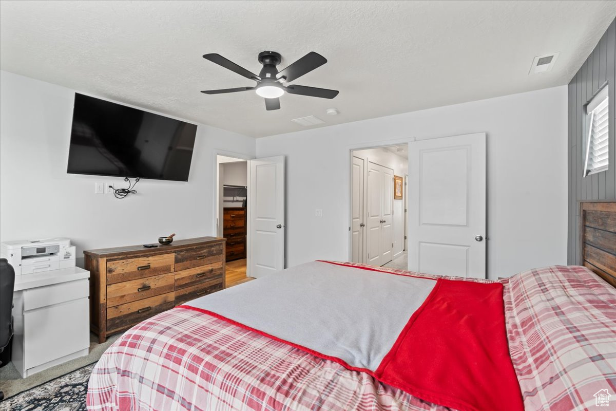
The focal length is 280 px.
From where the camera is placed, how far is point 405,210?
23.5ft

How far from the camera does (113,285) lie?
105 inches

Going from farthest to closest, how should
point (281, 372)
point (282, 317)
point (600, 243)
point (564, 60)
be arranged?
1. point (564, 60)
2. point (600, 243)
3. point (282, 317)
4. point (281, 372)

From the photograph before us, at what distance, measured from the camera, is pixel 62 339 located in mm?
2270

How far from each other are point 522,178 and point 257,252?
3704 millimetres

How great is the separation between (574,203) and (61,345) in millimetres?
4487

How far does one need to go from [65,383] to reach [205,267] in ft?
5.40

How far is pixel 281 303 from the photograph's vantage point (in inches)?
60.4

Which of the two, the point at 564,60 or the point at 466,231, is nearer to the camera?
the point at 564,60

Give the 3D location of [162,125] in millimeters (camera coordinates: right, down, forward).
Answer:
(-1715, -941, 3328)

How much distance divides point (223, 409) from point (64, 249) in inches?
97.6

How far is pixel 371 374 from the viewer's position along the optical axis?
918 mm

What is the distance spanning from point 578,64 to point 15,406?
4.71 m

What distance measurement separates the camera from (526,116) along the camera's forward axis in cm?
285

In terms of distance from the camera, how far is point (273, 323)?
130 cm

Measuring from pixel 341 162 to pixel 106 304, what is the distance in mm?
3145

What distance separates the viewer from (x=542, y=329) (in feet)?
3.29

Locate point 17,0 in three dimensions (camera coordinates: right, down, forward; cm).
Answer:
(-160, -113, 156)

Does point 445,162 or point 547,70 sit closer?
point 547,70

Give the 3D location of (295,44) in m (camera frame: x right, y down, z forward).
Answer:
(-0.09, -1.12, 1.97)

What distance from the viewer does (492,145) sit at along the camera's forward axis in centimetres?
300

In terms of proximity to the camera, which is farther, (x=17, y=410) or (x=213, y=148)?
(x=213, y=148)

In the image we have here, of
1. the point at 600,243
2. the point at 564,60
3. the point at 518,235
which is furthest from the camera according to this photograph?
the point at 518,235
